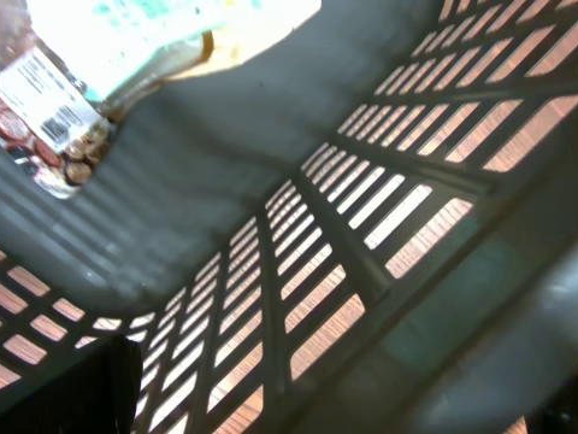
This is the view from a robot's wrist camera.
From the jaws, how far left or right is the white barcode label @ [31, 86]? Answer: Estimate: 6.6 inches left.
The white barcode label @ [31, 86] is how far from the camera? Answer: Somewhere near 8.8 inches.
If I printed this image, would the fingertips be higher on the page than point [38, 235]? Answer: No.
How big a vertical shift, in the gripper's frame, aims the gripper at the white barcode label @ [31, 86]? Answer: Shift 1.7 inches up to line up.
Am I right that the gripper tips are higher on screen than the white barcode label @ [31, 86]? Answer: No.
